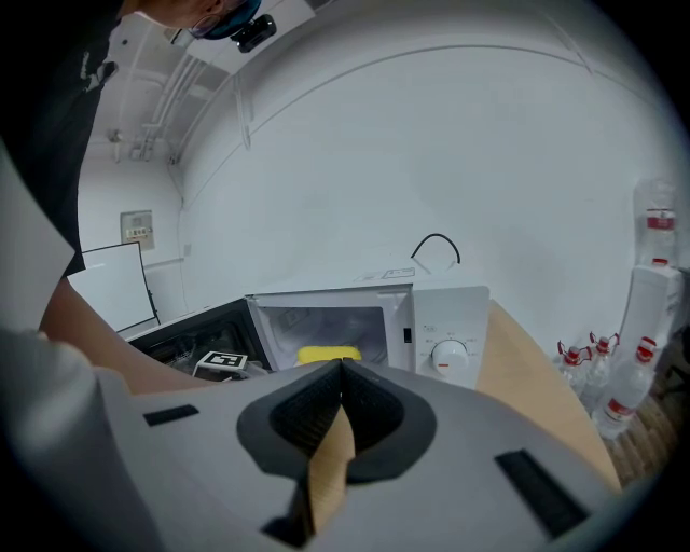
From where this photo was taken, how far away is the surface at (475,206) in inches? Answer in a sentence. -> By my estimate, the surface at (475,206) is 20.4 inches from the camera.
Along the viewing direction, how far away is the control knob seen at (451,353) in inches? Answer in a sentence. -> The depth of the control knob seen at (451,353) is 5.5 inches.
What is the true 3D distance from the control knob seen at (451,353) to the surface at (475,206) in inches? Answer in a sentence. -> Between the control knob seen at (451,353) and the surface at (475,206), the distance is 26.2 inches.
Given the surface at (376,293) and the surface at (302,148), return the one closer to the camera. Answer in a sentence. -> Weighing the surface at (376,293) against the surface at (302,148) for camera distance, the nearer is the surface at (376,293).
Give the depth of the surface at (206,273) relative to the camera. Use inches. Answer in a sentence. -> In this image, the depth of the surface at (206,273) is roughly 60.0 inches.
